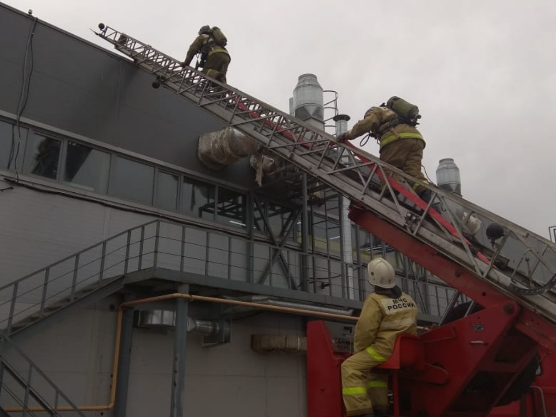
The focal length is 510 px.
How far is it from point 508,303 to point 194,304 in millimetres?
7573

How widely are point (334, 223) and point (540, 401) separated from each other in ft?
31.6

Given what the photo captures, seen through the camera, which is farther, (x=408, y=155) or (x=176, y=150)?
(x=176, y=150)

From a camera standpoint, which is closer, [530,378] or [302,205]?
[530,378]

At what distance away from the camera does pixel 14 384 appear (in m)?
9.10

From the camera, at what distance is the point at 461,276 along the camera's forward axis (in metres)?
5.95

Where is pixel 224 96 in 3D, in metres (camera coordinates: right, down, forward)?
(-1.24, -2.57, 11.73)

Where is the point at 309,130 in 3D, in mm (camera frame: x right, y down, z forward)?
(542, -1359, 8950)

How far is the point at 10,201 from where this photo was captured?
1008 cm

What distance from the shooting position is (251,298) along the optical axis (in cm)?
1132

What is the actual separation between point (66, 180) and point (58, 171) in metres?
0.26

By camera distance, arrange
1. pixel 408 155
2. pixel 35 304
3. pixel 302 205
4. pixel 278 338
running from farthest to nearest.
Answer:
pixel 302 205 → pixel 278 338 → pixel 35 304 → pixel 408 155

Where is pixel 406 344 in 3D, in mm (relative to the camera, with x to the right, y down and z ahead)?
(1321, 1404, 5339)

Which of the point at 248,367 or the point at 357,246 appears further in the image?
the point at 357,246

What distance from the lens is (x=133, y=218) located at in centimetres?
1184

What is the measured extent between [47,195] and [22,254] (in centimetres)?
135

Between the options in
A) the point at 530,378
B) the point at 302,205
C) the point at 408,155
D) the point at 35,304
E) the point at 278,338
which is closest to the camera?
the point at 530,378

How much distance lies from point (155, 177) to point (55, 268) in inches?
135

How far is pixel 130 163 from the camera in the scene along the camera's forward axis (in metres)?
12.4

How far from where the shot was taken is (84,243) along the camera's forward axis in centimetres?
1089

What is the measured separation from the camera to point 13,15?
36.4 ft

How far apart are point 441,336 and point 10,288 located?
7972 millimetres

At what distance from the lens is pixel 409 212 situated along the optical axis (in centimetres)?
659
